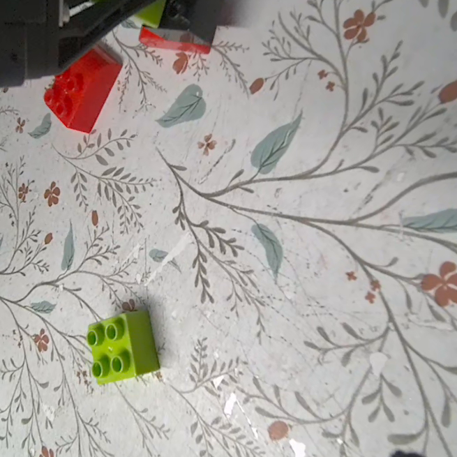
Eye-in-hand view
depth of the green brick located at (121,339)

About 25.5 centimetres

The green brick located at (121,339) — how wide is it in reality?

About 3.6 centimetres

